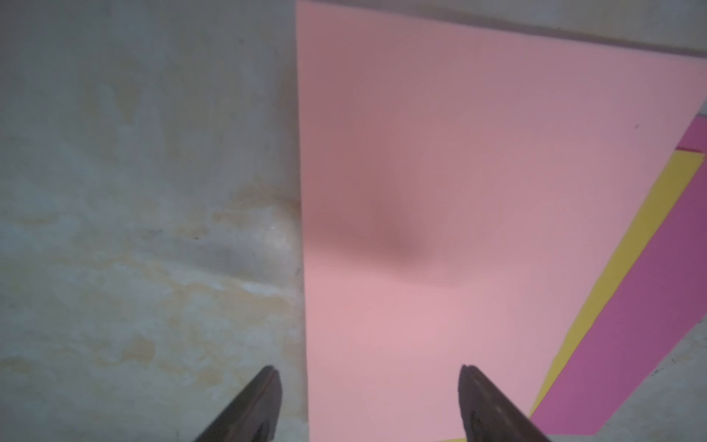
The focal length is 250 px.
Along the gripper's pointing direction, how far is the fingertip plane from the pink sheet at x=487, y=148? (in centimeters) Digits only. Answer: 3.4
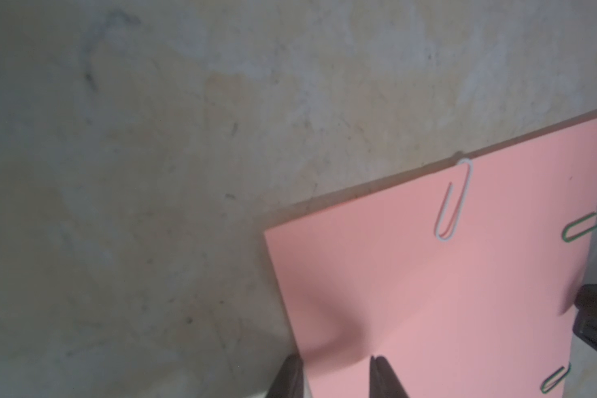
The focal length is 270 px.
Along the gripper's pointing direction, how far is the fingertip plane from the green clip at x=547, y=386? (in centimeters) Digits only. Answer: 3.8
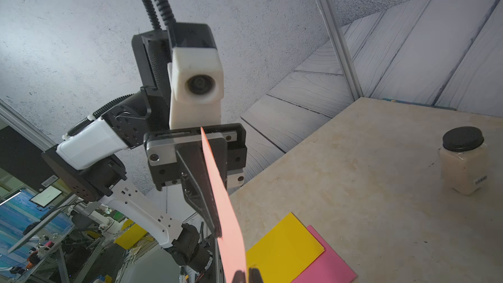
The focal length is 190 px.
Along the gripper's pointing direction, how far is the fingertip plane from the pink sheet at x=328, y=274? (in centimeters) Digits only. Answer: 17.5
